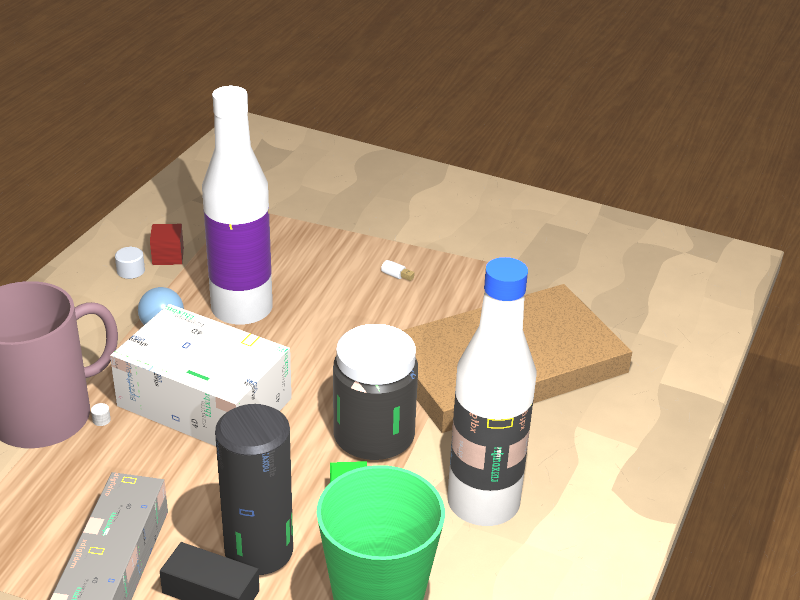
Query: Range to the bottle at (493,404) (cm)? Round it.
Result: 92
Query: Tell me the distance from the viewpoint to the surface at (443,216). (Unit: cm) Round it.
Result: 136
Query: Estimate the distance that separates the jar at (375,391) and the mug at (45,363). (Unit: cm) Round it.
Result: 27
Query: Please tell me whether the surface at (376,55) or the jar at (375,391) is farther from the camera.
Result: surface at (376,55)
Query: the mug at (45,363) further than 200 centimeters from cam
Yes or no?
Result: no
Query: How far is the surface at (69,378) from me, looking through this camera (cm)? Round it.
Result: 104
